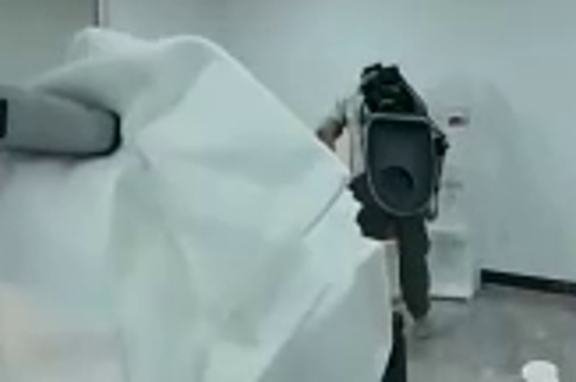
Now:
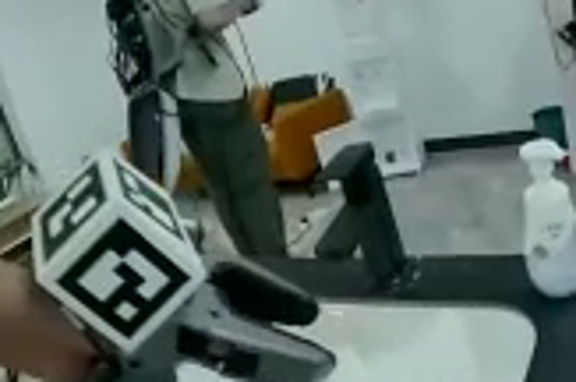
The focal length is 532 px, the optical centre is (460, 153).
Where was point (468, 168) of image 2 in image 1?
[515, 307]
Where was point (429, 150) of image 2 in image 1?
[483, 280]
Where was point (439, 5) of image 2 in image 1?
[527, 144]
